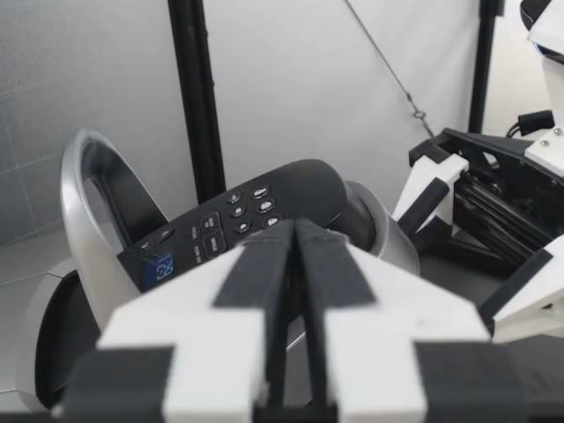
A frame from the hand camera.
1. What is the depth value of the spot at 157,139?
44.2 centimetres
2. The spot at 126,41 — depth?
39.6 centimetres
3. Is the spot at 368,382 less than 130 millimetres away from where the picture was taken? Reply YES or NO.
YES
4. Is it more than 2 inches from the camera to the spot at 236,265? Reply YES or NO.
YES
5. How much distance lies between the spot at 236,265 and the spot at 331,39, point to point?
50.4 centimetres
